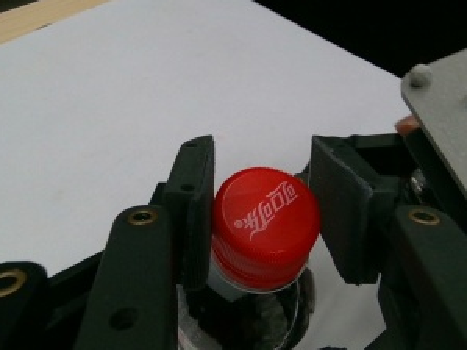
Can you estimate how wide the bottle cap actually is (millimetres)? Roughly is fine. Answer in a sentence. The true width of the bottle cap is 28 millimetres.
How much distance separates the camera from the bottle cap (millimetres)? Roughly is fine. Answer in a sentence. From where the picture was taken, the bottle cap is about 90 millimetres away.
